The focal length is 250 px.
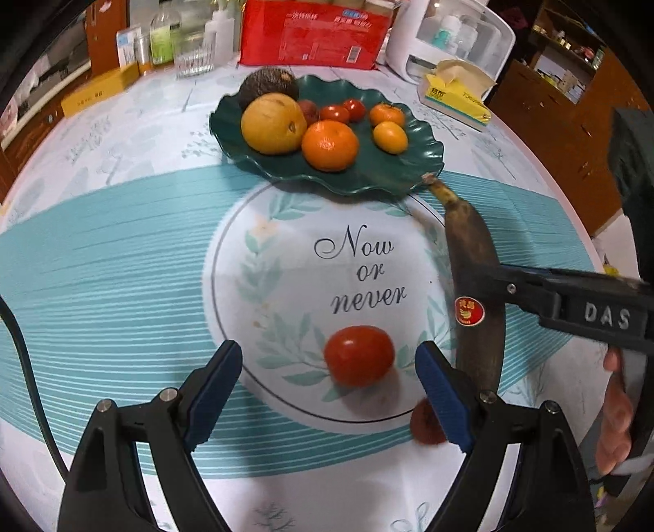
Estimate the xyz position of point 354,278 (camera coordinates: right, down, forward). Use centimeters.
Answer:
(1.9, 0.0, 16.2)

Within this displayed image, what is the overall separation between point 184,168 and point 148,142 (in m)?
0.088

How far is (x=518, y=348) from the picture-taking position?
0.160m

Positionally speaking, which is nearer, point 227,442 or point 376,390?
point 227,442

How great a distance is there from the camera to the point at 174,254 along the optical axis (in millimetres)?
146

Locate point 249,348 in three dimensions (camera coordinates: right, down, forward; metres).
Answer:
(-0.042, 0.039, 0.130)

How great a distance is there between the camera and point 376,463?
0.364ft

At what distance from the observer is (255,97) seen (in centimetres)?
17.7

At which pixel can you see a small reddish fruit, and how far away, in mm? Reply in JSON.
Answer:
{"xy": [425, 423], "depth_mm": 116}

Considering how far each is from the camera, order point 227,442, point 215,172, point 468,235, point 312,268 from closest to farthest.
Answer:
point 227,442
point 468,235
point 312,268
point 215,172

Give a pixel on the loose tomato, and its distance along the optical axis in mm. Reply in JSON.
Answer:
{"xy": [359, 355], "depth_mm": 113}

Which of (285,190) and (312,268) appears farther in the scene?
(285,190)

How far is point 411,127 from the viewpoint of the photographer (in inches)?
9.88

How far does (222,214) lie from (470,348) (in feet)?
0.608

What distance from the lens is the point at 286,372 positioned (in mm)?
128

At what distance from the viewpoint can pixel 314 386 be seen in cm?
12.7

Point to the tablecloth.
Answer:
(102, 266)

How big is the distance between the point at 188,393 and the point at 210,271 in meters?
0.090

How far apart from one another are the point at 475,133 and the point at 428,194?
0.929 ft

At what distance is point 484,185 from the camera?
0.256m
